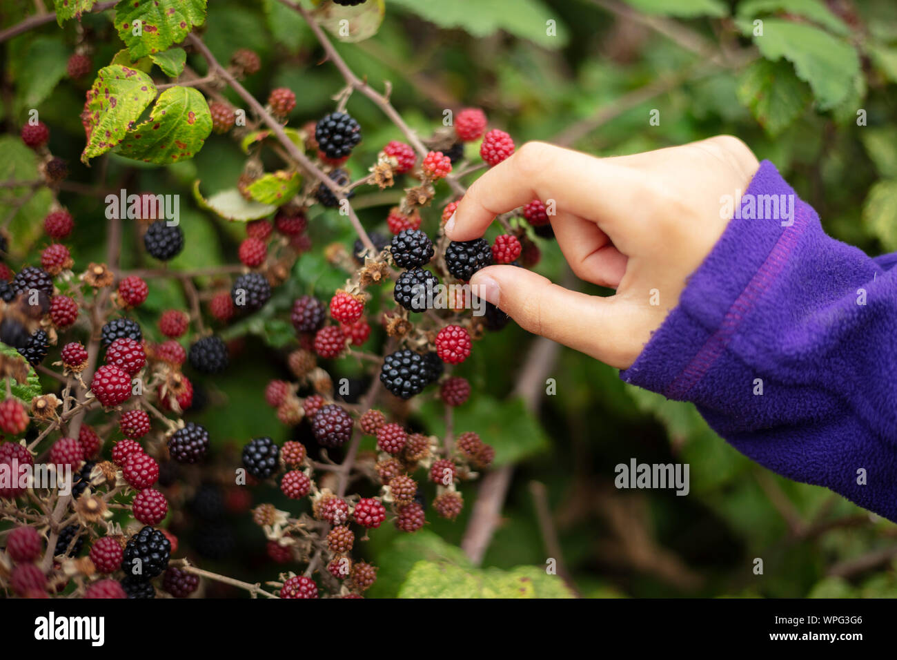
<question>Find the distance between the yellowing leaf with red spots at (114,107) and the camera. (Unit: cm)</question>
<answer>28.9 centimetres</answer>
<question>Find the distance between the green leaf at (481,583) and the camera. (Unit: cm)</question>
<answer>32.9 centimetres</answer>
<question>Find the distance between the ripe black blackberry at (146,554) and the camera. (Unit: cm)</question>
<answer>27.6 centimetres</answer>
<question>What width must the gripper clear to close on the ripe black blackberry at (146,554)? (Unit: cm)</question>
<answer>1.6 centimetres</answer>
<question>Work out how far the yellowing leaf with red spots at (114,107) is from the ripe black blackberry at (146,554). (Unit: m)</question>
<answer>0.154 metres</answer>
